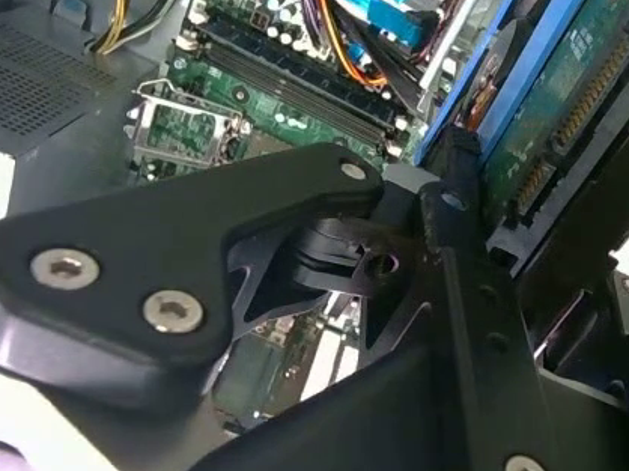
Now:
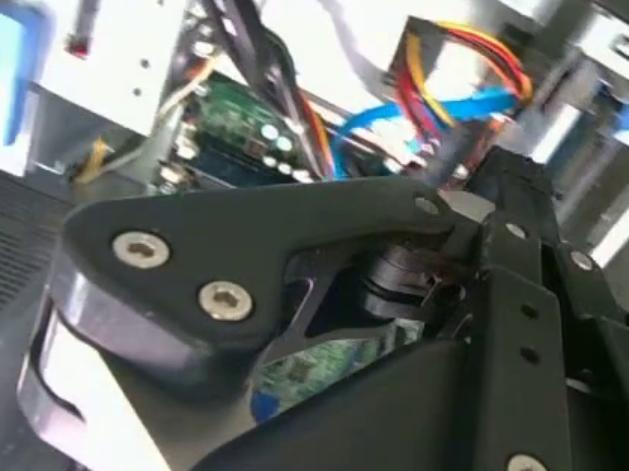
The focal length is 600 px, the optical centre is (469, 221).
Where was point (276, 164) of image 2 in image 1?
[277, 35]
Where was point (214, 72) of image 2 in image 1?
out of view
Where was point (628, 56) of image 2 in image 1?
out of view
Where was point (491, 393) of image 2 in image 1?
on the gripper
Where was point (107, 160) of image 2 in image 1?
[125, 33]
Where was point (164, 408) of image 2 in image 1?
on the gripper
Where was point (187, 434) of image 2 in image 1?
on the gripper
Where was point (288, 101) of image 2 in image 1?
out of view
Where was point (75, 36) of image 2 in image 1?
out of view
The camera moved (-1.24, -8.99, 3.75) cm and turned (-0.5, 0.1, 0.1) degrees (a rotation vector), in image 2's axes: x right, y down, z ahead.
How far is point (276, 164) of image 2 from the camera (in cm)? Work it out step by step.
Same point in image 1: (277, 35)
Lens distortion: small
Without the rotation = (277, 35) rotated by (0.5, -0.1, -0.1) degrees = (275, 29)
Parallax in y = 29 - 164 = -135 px
Pixels from centre = 29 - 221 = -192 px
Depth = (focal length * move down - pixels from centre * move ahead) / parallax = (600 * (-8.99) - (-192) * 3.75) / (-135) = (-5394 - (-720)) / (-135) = -4674 / (-135) = 34.6 cm
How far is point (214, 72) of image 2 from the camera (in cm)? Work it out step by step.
Same point in image 1: out of view, so can't triangulate
Depth ~ 33.1 cm
